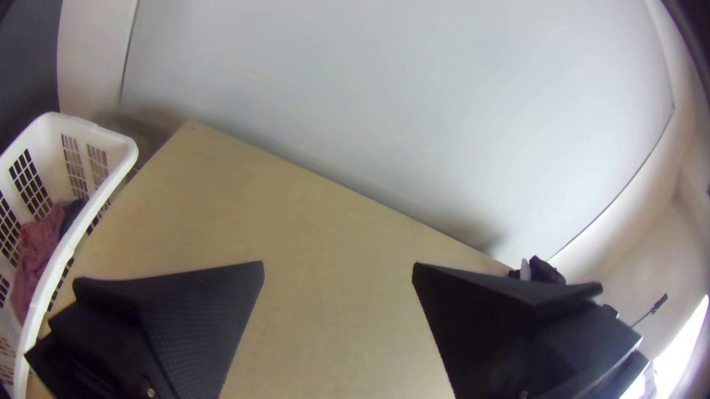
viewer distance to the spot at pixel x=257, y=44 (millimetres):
475
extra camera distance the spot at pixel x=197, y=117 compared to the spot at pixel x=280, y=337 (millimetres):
301
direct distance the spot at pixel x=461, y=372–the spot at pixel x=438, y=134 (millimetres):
623
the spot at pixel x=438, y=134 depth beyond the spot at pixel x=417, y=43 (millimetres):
148
